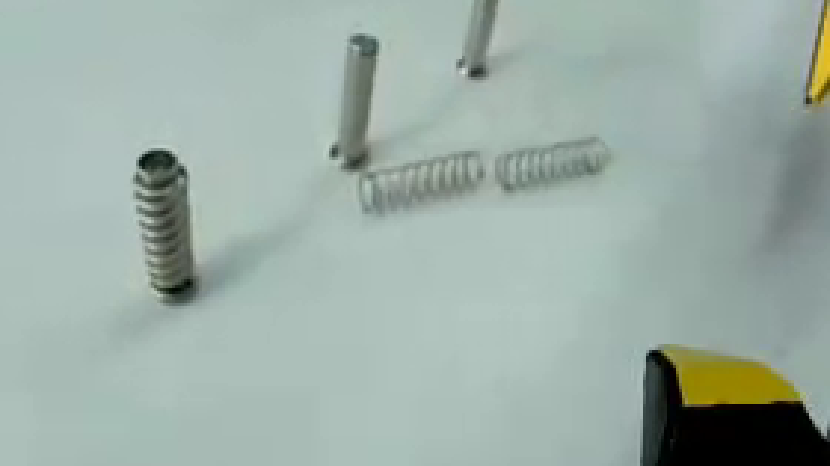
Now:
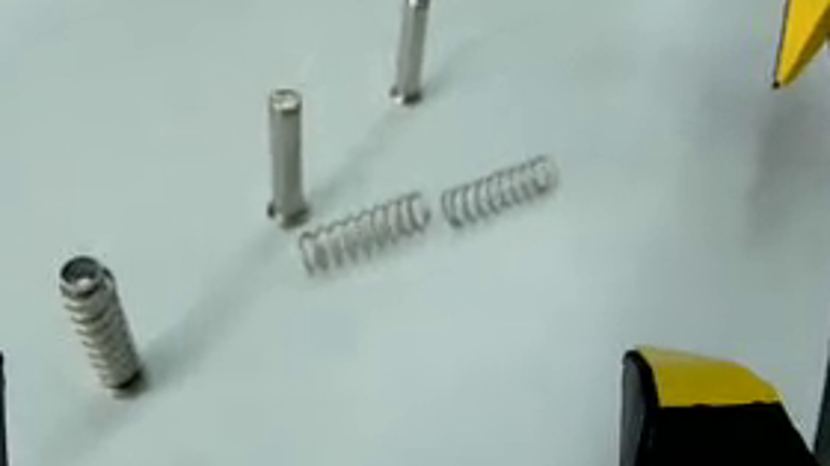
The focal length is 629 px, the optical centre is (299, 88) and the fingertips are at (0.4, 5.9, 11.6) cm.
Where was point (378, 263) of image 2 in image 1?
[430, 214]
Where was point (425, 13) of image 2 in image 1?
out of view
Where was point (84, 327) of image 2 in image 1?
[150, 220]
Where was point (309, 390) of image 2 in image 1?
[353, 318]
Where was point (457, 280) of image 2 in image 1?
[504, 243]
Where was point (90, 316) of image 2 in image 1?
[159, 208]
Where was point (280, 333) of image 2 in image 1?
[332, 264]
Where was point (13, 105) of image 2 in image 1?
[90, 33]
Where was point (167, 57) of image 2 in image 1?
[245, 8]
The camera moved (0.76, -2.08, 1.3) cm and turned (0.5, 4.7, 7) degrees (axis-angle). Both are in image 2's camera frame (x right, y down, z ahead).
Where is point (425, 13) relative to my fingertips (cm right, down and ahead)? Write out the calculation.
In image 1: out of view, so can't triangulate
Estimated depth ≈ 28.8 cm
Right of the camera = (x − centre x) × depth / focal length = (425 − 299) × 28.8 / 629 = 5.8 cm
Down from the camera = (y − centre y) × depth / focal length = (13 − 88) × 28.8 / 629 = -3.4 cm
Offset = (right, down, depth) − fingertips = (5.8, -3.4, 28.8) − (0.4, 5.9, 11.6) = (5.4, -9.3, 17.2) cm
Between the fingers? no
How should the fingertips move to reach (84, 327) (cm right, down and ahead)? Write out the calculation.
In image 1: (150, 220)
Lens distortion: too large to triangulate
Estimated depth ≈ 16.2 cm
Right of the camera ≈ -6.1 cm
Down from the camera ≈ 6.8 cm
Offset = (right, down, depth) − fingertips = (-6.1, 6.8, 16.2) − (0.4, 5.9, 11.6) = (-6.5, 0.9, 4.6) cm
Between the fingers? no
